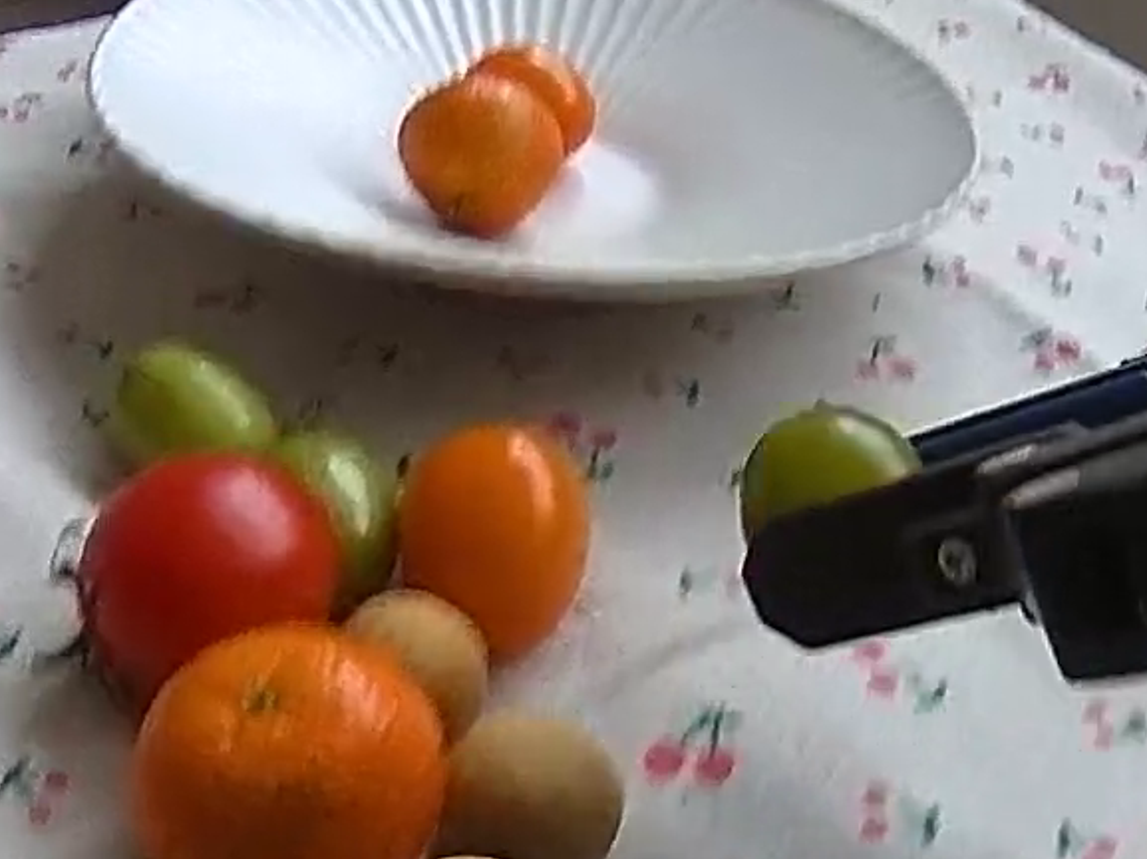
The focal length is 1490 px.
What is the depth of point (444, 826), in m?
0.217
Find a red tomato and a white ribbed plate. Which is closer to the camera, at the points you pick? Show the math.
Red tomato: at (205, 549), depth ≈ 22.0 cm
White ribbed plate: at (768, 136), depth ≈ 36.2 cm
Comparison: 22.0 < 36.2
Closer to the camera: red tomato
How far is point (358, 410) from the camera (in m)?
0.298
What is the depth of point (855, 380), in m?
0.319
